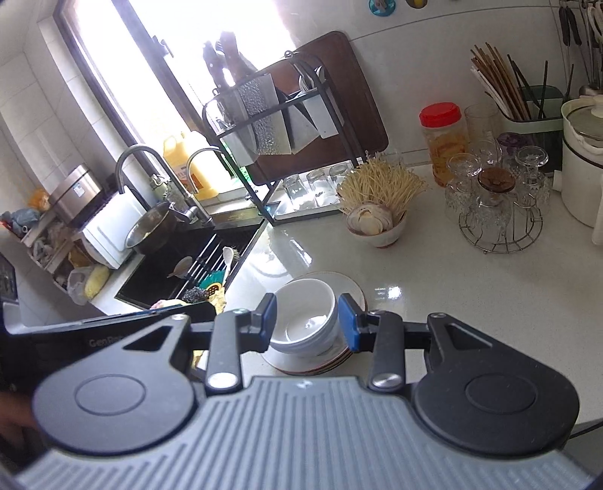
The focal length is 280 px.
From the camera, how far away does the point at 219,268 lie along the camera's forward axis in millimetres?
891

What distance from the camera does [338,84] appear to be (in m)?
0.535

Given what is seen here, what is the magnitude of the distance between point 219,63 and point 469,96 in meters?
0.535

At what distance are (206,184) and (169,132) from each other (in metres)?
0.266

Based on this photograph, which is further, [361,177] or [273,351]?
[361,177]

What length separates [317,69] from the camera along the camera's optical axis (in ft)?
1.566

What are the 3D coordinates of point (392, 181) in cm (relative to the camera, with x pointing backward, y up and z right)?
(-48.9, 9.1, 16.0)

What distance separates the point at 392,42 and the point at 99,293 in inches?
58.26

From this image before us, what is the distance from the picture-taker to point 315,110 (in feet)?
1.659

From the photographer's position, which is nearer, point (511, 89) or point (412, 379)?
point (412, 379)

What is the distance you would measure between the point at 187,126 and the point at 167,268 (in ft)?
2.108

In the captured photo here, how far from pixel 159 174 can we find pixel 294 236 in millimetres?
975

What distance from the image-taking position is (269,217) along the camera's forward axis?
0.742 metres

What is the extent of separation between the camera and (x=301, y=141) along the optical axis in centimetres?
58.1

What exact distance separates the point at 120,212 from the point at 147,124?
0.443 metres

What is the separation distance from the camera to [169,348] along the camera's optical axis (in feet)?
0.216

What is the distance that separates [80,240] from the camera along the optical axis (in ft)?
3.325

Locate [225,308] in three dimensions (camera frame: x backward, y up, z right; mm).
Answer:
(-593, -172, -179)

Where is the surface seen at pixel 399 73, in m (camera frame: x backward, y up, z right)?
(-0.516, 0.346, 0.206)

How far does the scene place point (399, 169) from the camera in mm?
497

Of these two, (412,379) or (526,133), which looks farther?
(526,133)

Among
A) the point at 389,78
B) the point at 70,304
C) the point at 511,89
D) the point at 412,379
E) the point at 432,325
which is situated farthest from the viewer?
the point at 70,304

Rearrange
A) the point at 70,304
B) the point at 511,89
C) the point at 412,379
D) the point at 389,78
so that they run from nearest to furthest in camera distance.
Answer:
the point at 412,379
the point at 511,89
the point at 389,78
the point at 70,304
